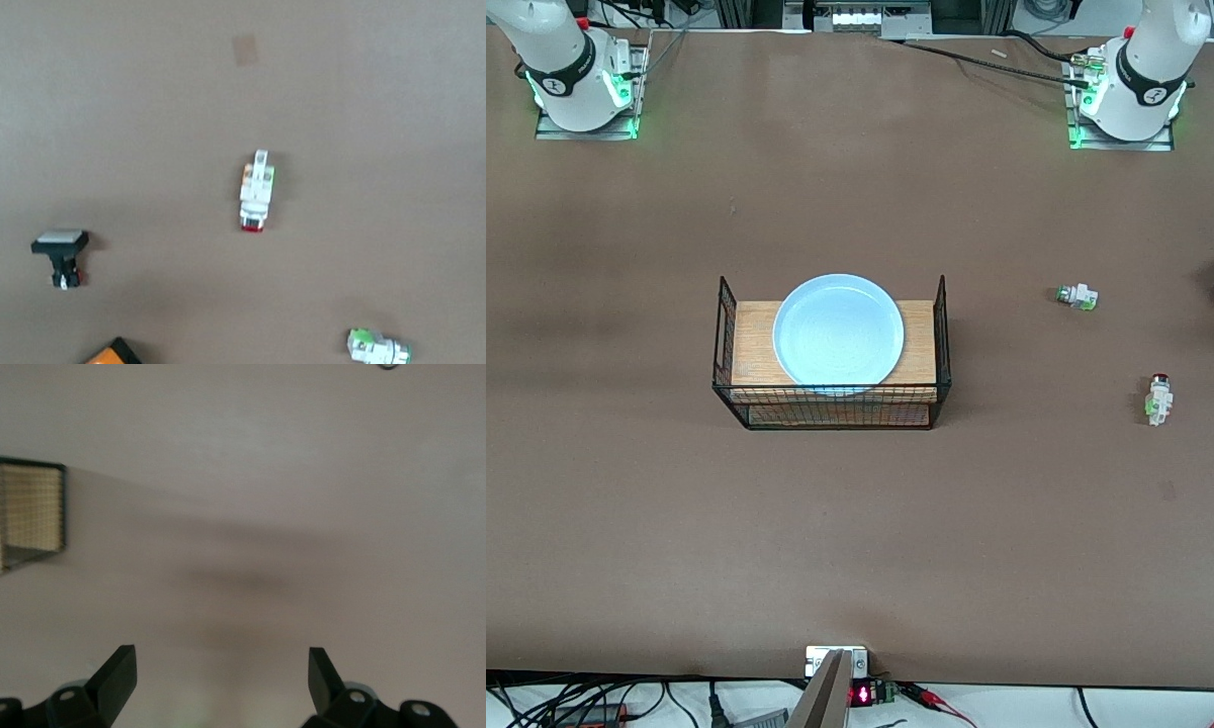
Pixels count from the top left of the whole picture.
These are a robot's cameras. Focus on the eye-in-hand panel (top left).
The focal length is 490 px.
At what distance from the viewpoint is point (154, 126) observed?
0.52 m

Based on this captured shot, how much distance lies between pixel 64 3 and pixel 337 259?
0.39 m

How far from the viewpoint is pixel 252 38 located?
50.3 centimetres

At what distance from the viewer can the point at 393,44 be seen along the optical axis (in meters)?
0.49

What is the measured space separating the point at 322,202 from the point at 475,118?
0.579 ft

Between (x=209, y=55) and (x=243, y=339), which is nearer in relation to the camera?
(x=209, y=55)

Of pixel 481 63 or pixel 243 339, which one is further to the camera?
pixel 243 339

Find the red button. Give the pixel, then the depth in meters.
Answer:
(255, 191), 0.488 meters

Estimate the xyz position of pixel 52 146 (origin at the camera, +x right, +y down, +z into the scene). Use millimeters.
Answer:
(-202, -37, 532)

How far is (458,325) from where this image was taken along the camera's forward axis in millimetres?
524

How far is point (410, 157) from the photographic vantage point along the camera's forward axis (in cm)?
50.6

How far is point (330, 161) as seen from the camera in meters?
0.51

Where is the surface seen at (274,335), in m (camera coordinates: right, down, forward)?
(0.036, 0.171, 0.540)

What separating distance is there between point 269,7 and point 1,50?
0.921 ft

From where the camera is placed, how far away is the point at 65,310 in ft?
1.82

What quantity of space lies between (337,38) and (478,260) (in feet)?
0.91

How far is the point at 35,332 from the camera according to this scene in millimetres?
560
